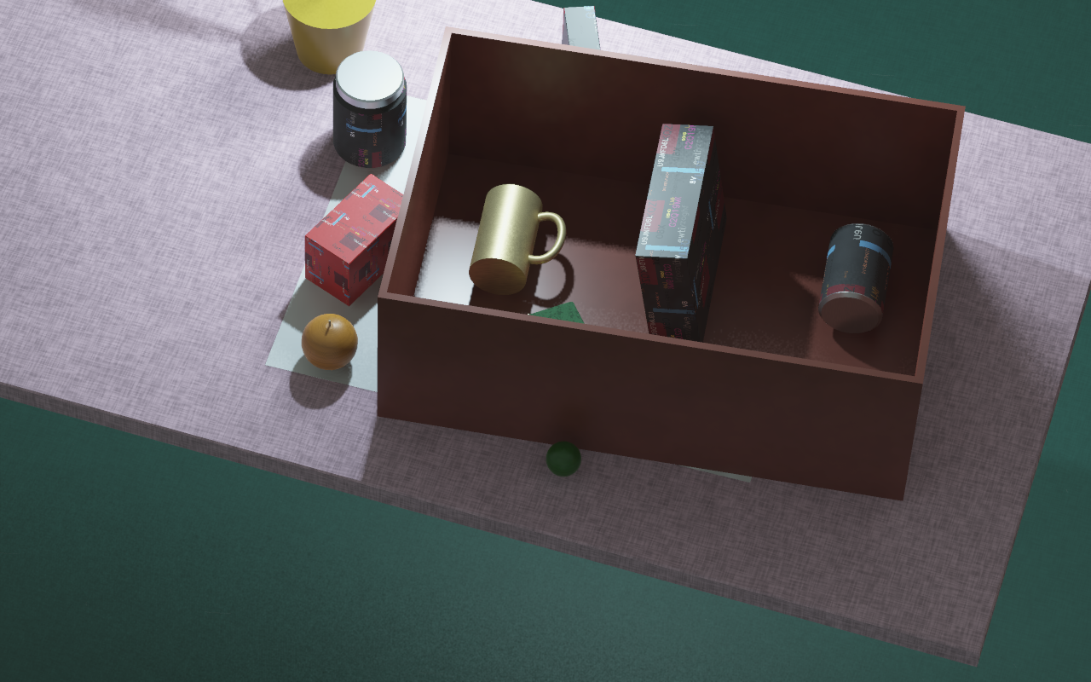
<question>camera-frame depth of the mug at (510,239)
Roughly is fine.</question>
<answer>Approx. 17 feet.</answer>
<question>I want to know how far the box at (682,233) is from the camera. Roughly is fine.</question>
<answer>Approx. 16 feet.</answer>
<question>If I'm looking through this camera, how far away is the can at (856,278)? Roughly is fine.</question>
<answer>Approx. 17 feet.</answer>
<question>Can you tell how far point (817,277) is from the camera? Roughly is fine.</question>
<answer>Approx. 17 feet.</answer>
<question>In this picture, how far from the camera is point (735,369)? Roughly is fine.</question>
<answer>Approx. 16 feet.</answer>
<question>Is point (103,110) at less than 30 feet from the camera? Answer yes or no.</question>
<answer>Yes.</answer>
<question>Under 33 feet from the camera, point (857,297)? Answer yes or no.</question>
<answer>Yes.</answer>
